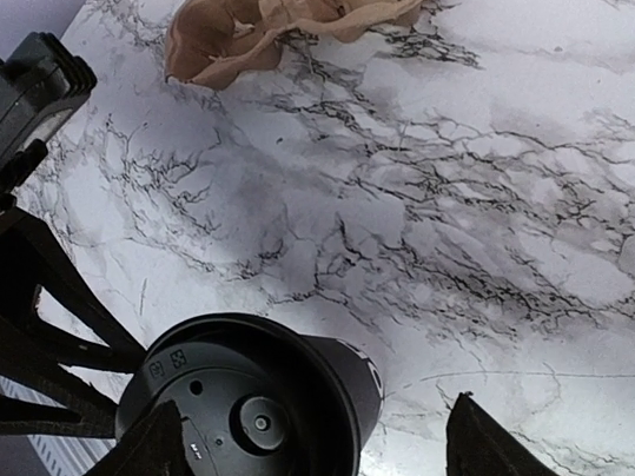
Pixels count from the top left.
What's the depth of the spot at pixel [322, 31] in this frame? That's 22.9 cm.
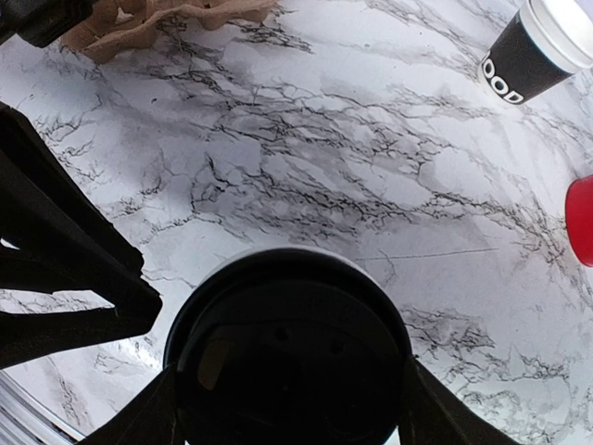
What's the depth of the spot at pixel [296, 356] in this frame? That's 9.0 cm.
